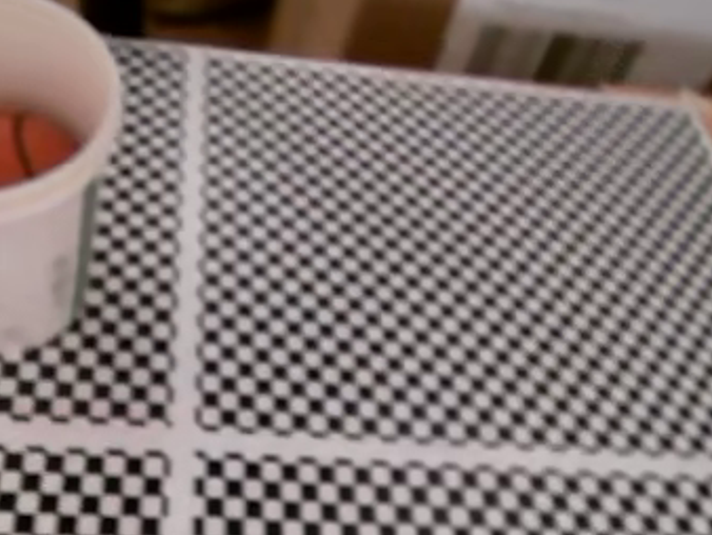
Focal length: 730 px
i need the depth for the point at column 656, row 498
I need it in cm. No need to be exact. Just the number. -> 29
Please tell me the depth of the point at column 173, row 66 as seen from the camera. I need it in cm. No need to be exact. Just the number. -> 32
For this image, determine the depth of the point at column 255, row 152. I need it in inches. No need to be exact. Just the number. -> 12
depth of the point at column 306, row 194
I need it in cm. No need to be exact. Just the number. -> 30
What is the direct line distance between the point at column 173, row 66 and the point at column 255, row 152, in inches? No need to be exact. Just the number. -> 2
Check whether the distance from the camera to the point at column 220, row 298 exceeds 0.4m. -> No.
